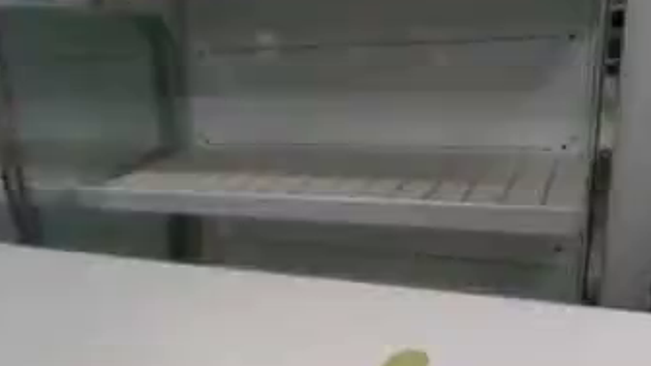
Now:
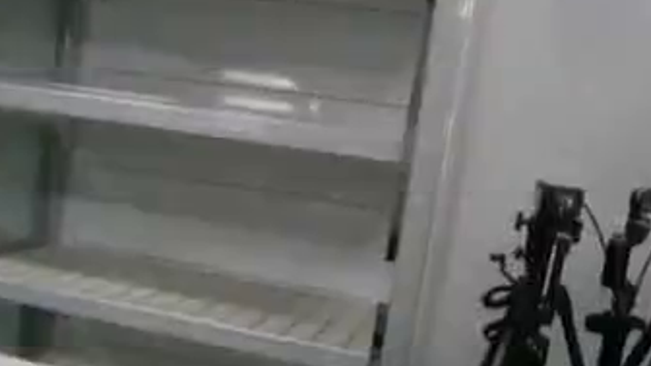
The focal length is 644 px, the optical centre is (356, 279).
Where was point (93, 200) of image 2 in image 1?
[220, 95]
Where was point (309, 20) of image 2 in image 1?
out of view
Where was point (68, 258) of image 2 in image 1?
[208, 159]
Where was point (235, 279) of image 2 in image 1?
[388, 153]
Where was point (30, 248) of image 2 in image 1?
[166, 156]
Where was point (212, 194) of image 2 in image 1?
[345, 60]
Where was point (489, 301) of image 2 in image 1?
out of view
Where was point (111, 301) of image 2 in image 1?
[264, 195]
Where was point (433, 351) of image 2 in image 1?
[625, 201]
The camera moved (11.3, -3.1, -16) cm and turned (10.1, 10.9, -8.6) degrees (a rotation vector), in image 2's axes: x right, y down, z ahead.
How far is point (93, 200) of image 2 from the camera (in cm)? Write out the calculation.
Match in image 1: (220, 95)
Lens distortion: small
Without the rotation = (220, 95) rotated by (-10.1, -10.9, 8.6) degrees = (115, 179)
Disparity in x = 115 - 93 = 22 px
Pixels from centre = 115 - 356 = -241 px
Depth = (focal length * move right - pixels from centre * move ahead) / disparity = (644 * 11.3 - (-241) * (-16)) / 22 = (7277.2 - 3856) / 22 = 3421.2 / 22 = 155.5 cm
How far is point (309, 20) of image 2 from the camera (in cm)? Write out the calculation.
Match in image 1: out of view, so can't triangulate
Estimated depth ~ 142.5 cm
